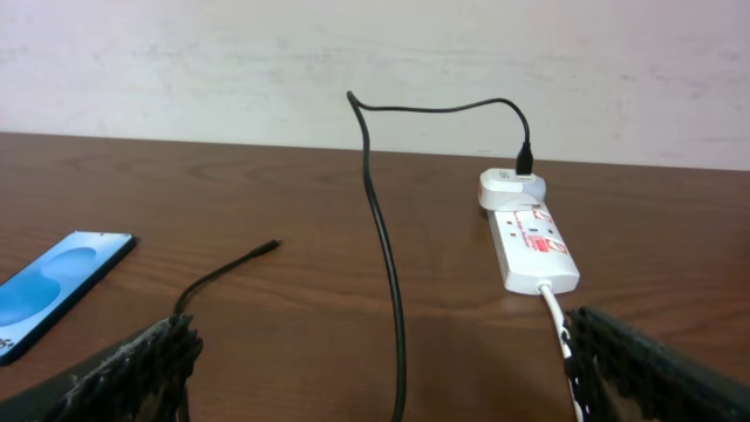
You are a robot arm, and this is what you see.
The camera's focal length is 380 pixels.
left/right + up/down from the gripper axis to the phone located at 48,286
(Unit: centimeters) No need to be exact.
left 29 cm, down 13 cm
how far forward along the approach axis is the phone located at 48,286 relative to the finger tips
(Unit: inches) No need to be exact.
8 in
